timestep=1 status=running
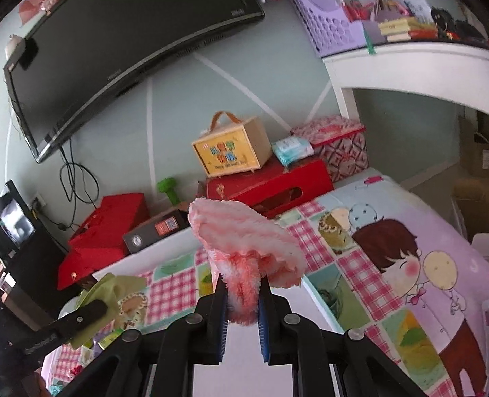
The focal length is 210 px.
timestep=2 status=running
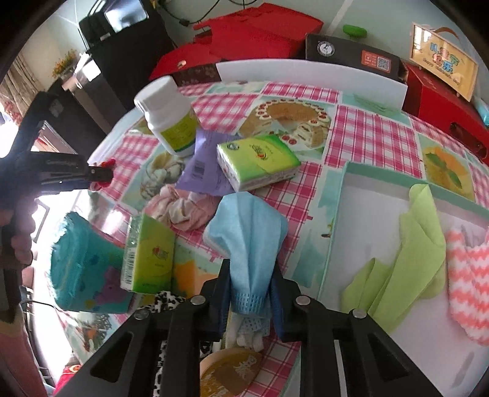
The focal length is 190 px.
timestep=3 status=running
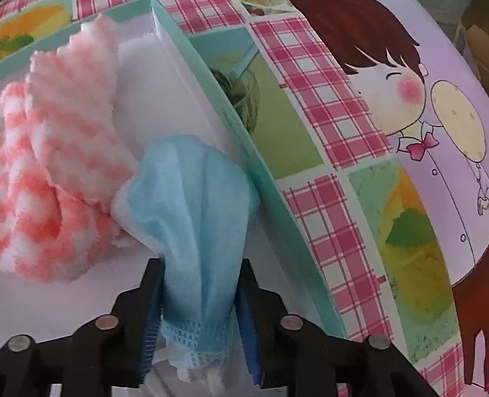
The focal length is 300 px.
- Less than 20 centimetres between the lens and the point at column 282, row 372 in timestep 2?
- yes
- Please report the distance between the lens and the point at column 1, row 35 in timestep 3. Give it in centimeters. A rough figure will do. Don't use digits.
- sixteen centimetres
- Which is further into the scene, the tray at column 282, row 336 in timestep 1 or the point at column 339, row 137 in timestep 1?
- the point at column 339, row 137 in timestep 1
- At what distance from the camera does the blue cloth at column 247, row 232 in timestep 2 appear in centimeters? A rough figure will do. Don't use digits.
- ten centimetres
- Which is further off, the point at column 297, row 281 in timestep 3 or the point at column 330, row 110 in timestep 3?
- the point at column 330, row 110 in timestep 3
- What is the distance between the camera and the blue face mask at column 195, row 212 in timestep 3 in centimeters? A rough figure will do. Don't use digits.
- ten centimetres
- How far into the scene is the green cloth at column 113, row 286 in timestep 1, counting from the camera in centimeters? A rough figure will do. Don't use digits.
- eighteen centimetres
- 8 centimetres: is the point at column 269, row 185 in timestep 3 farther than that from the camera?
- yes
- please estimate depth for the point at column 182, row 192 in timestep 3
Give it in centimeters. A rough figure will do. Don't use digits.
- ten centimetres
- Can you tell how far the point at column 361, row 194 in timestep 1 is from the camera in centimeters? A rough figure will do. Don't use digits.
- thirty-nine centimetres
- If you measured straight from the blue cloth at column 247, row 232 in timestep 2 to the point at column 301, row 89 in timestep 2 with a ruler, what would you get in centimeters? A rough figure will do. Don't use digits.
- twenty-seven centimetres
